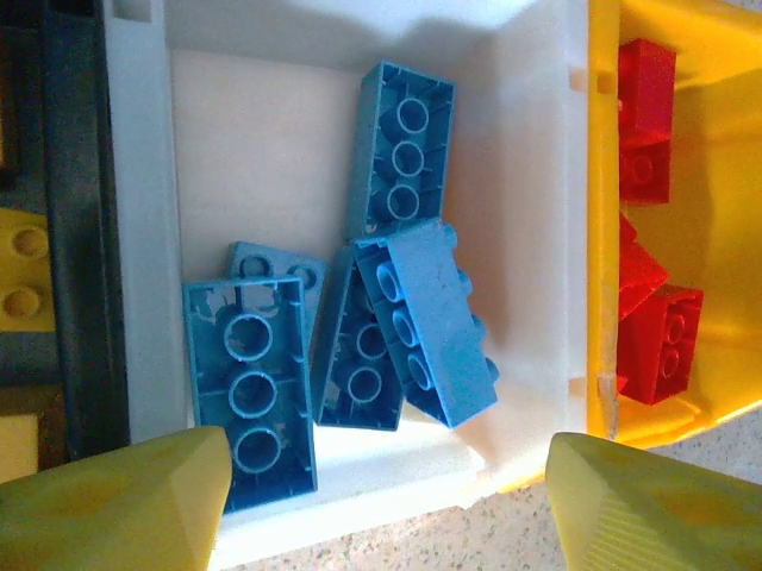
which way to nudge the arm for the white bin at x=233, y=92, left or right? left
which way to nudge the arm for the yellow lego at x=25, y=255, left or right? left
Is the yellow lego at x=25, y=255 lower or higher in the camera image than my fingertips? higher
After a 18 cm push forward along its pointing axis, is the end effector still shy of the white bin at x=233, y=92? no
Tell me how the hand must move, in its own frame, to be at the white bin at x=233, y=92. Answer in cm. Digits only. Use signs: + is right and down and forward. (-5.2, -6.0, 9.6)
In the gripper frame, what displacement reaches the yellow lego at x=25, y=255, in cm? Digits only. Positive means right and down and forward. (-9.3, -2.6, 3.9)
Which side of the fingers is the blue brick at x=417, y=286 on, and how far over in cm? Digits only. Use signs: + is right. 0.8
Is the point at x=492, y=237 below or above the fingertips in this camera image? above
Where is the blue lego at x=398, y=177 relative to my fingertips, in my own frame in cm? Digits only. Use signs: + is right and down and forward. (0.3, -3.2, 9.8)
